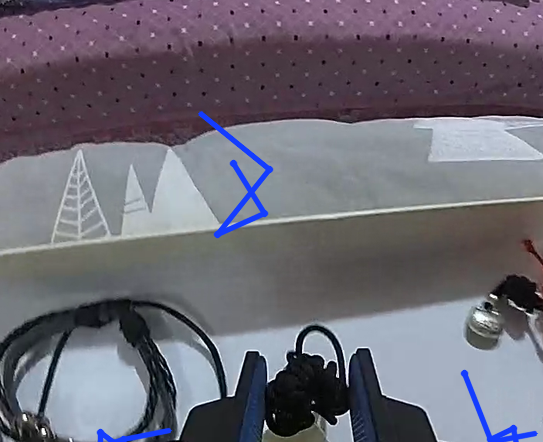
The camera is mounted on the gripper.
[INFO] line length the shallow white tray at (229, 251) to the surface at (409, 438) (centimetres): 9.0
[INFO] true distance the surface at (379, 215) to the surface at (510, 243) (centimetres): 6.2
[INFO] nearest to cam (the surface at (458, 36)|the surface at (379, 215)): surface at (379, 215)
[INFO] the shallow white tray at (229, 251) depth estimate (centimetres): 15.6
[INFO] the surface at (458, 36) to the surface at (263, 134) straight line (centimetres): 69.8
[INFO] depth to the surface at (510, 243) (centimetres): 17.3
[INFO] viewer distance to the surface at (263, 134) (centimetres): 22.4
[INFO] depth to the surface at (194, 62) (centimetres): 75.4
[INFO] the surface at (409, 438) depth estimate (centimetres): 8.1
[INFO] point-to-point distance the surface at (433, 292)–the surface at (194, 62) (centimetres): 67.5
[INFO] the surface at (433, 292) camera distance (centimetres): 17.4
